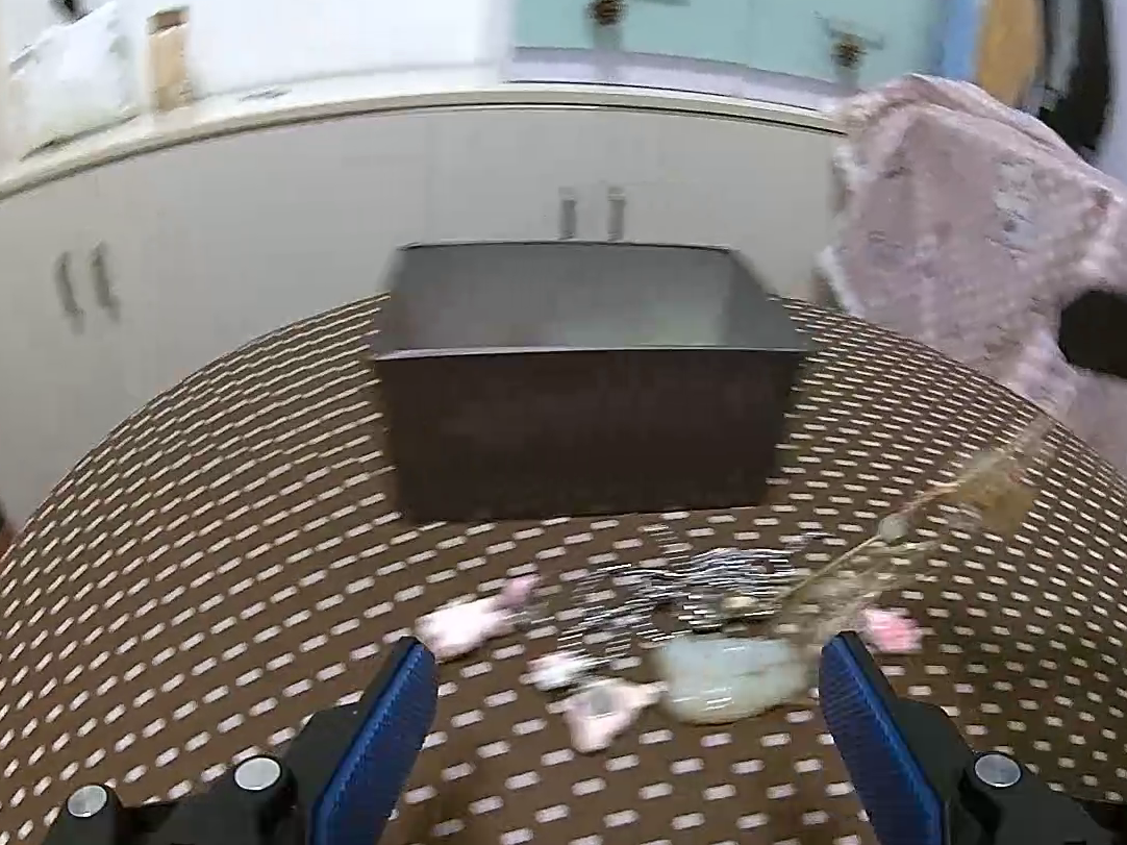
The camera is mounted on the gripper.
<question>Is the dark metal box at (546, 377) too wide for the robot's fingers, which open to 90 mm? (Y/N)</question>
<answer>Y</answer>
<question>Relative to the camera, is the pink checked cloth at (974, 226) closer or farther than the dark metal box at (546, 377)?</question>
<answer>farther</answer>
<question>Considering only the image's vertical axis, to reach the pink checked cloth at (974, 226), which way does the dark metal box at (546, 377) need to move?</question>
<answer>up</answer>
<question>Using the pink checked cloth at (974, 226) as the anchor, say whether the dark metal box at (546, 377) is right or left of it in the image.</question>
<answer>left</answer>
